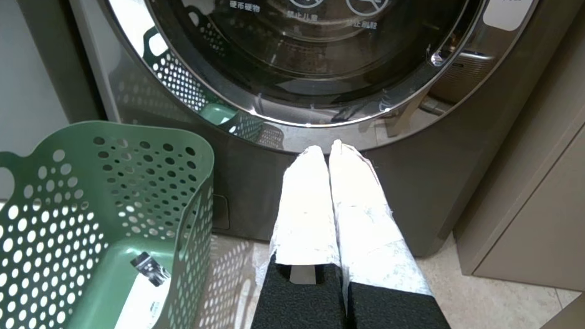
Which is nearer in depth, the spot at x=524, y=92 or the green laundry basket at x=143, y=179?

For the spot at x=524, y=92 versus the green laundry basket at x=143, y=179, closer to the camera is the spot at x=524, y=92.

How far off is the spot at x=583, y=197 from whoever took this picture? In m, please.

From where the picture was taken, the spot at x=583, y=197 is about 0.666m away.

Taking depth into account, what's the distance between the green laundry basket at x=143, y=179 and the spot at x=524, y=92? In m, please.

The green laundry basket at x=143, y=179 and the spot at x=524, y=92 are 0.643m apart.

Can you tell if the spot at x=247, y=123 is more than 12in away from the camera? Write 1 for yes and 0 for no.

1

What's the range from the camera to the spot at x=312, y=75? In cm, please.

The camera sees the spot at x=312, y=75 at a depth of 58.0cm.

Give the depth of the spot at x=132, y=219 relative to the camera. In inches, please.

Looking through the camera, the spot at x=132, y=219 is about 32.1in away.

